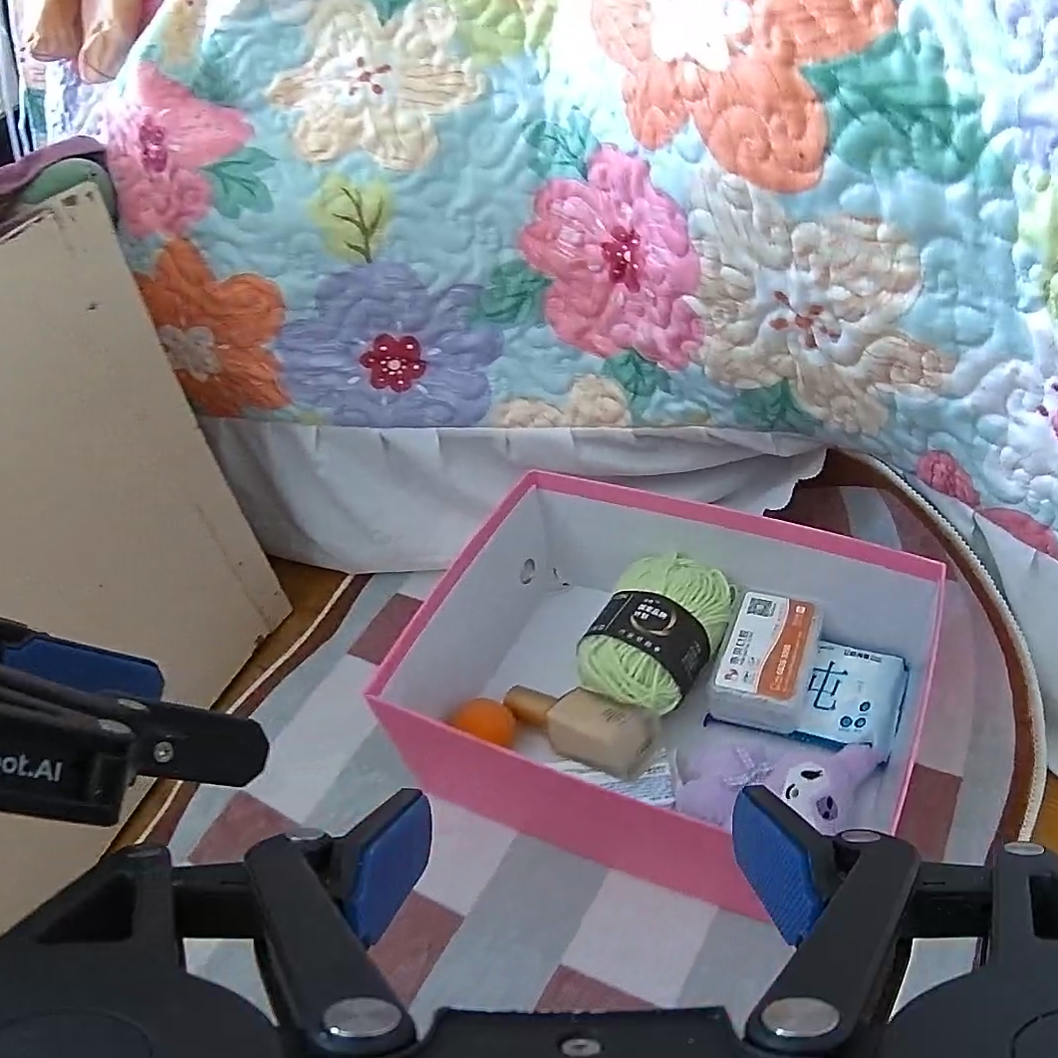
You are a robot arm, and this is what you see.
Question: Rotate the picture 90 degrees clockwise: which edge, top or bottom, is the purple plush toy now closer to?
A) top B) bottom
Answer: B

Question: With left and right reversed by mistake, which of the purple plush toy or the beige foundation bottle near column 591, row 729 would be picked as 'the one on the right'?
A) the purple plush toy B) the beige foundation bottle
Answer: B

